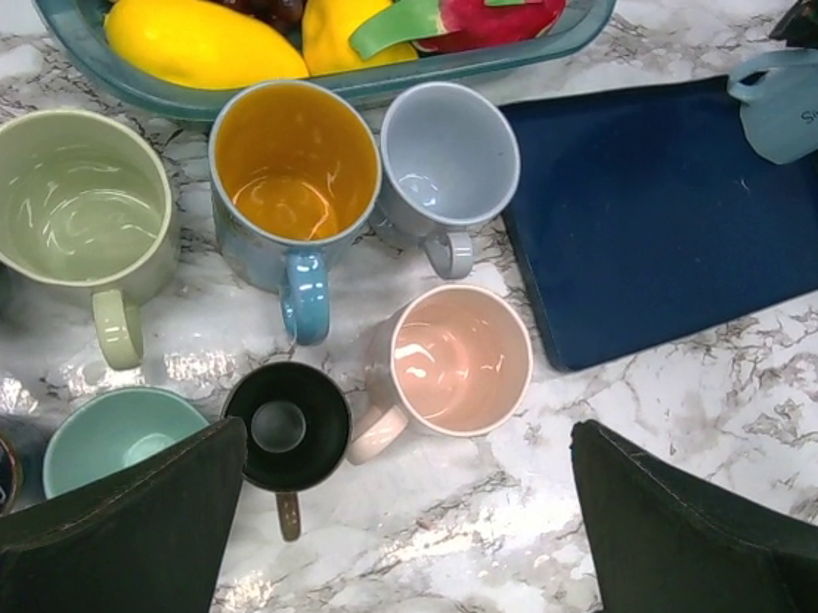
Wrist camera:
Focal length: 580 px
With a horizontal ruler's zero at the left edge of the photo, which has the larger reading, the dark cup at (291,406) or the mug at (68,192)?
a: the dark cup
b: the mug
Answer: a
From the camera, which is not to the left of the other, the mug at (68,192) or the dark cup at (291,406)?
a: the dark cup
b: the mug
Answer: a
